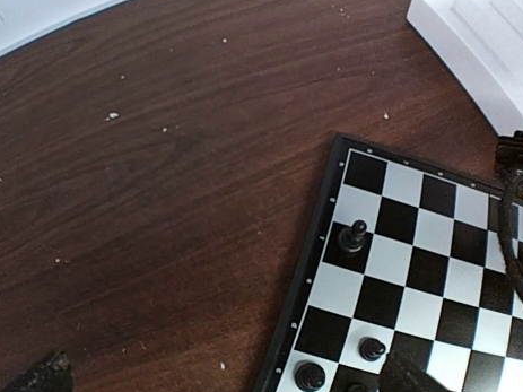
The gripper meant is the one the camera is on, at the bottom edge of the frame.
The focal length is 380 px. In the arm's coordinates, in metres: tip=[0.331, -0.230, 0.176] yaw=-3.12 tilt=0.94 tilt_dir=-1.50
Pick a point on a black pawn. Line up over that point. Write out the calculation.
Black pawn: pixel (308, 375)
Going straight down, the gripper lands at: (243, 376)
Offset right in the image ≈ 0.042 m
Offset up in the image ≈ -0.001 m
Image right, in the arm's axes = (cos(yaw), sin(yaw)) = (cos(-3.12), sin(-3.12)) = (-1.000, -0.022)
Image up, in the arm's axes = (-sin(yaw), cos(yaw)) = (0.022, -1.000)
Move = offset right × image right + offset up × image up = 0.042 × (-1.000, -0.022) + (-0.001) × (0.022, -1.000) = (-0.042, 0.000) m
Goal = tip + move = (0.331, -0.230) + (-0.042, 0.000) = (0.289, -0.230) m
Length of the move = √((-0.042)² + 0.000²) = 0.042 m
Lined up before the move (within 0.02 m)? 0.042 ≥ 0.02, so no
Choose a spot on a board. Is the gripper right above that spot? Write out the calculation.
Board: pixel (427, 288)
Going straight down, the gripper lands at: (243, 376)
Offset right in the image ≈ 0.132 m
Offset up in the image ≈ 0.050 m
Image right, in the arm's axes = (cos(yaw), sin(yaw)) = (cos(-3.12), sin(-3.12)) = (-1.000, -0.022)
Image up, in the arm's axes = (-sin(yaw), cos(yaw)) = (0.022, -1.000)
Move = offset right × image right + offset up × image up = 0.132 × (-1.000, -0.022) + 0.050 × (0.022, -1.000) = (-0.131, -0.053) m
Goal = tip + move = (0.331, -0.230) + (-0.131, -0.053) = (0.200, -0.283) m
Length of the move = √((-0.131)² + (-0.053)²) = 0.141 m
Lined up (within 0.02 m)? 0.141 ≥ 0.02, so no
